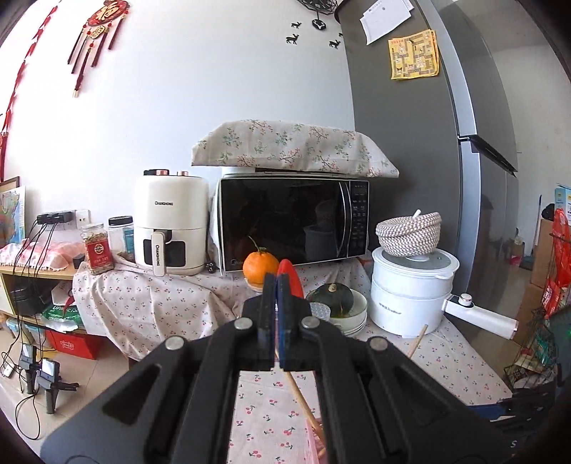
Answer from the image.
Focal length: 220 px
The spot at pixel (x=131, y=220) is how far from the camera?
roughly 60.9 cm
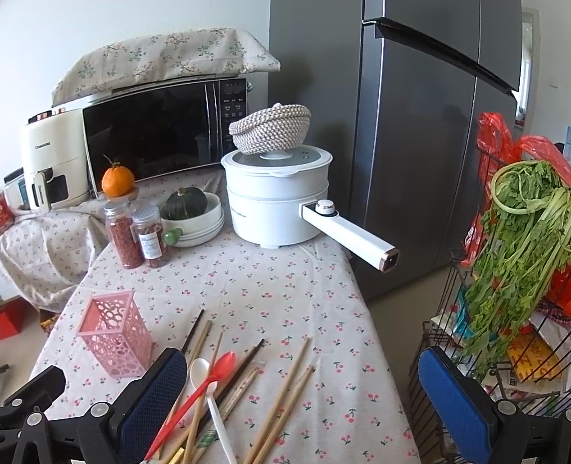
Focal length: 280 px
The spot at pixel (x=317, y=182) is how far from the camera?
roughly 54.0 cm
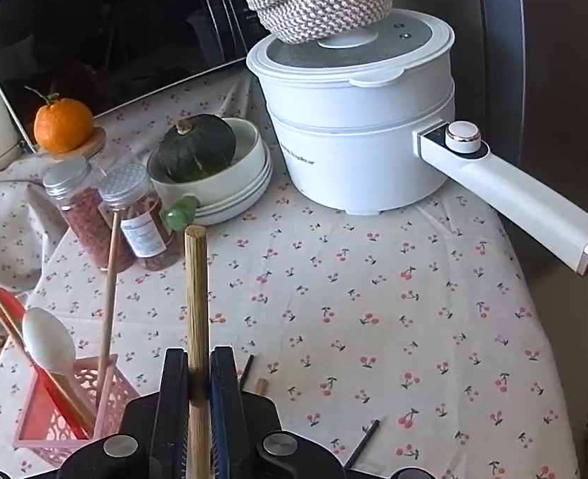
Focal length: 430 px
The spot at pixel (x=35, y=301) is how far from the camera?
roughly 49.3 cm
